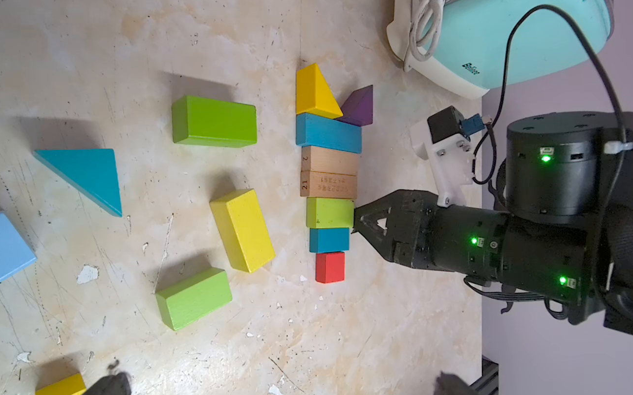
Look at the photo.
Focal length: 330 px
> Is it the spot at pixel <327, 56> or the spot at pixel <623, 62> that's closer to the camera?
The spot at pixel <327, 56> is closest.
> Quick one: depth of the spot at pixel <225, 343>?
275 mm, roughly.
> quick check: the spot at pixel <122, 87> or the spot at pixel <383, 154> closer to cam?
The closer one is the spot at pixel <122, 87>.
